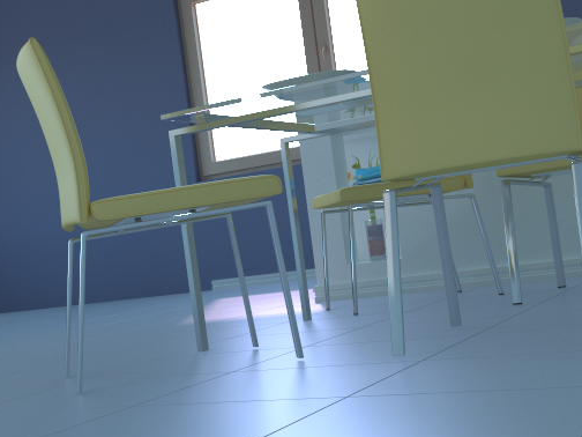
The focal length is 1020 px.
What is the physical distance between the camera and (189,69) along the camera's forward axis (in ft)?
22.1

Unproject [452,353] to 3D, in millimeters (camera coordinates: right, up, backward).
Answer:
(293, -247, -1907)

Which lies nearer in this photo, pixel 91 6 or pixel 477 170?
pixel 477 170

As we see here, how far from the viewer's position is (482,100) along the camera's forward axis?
1.88m

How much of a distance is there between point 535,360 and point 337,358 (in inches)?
17.8

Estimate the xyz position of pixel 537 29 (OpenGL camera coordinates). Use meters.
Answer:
(0.42, 0.32, -1.84)

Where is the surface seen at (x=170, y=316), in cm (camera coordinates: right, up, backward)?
(-51, -41, -426)

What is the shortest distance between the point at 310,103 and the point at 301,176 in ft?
13.1

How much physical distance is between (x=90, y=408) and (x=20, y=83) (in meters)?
5.93

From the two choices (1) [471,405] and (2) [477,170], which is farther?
(2) [477,170]

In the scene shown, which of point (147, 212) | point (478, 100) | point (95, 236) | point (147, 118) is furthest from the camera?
point (147, 118)

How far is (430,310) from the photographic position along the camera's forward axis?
292 centimetres

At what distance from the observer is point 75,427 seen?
5.05ft

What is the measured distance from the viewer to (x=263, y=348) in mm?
2412

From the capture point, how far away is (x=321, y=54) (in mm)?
6277

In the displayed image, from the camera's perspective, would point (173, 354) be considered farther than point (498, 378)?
Yes

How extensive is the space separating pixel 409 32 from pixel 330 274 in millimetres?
2084

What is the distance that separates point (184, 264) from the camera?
6749mm

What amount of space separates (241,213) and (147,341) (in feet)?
11.6

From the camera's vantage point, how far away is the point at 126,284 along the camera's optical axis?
695 cm

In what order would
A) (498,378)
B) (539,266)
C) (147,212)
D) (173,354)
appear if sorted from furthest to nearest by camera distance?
1. (539,266)
2. (173,354)
3. (147,212)
4. (498,378)

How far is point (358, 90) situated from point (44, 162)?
5251mm

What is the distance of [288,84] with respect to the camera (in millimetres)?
2406
